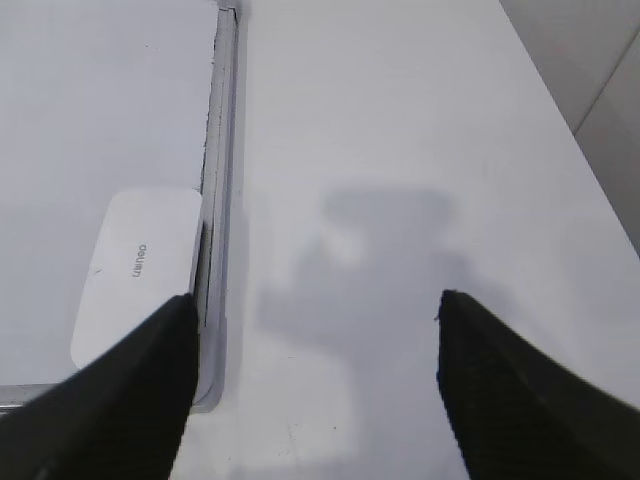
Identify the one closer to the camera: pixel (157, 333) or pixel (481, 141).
Pixel (157, 333)
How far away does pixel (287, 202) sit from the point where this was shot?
15 inches
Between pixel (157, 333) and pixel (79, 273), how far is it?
11 inches
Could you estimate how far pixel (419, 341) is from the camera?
13 inches
